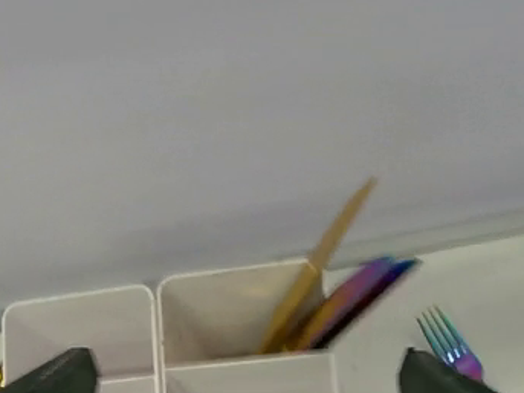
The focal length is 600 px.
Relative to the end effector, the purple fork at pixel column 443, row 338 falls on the right.
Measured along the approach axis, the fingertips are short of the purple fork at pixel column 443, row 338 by 16.9 centimetres.
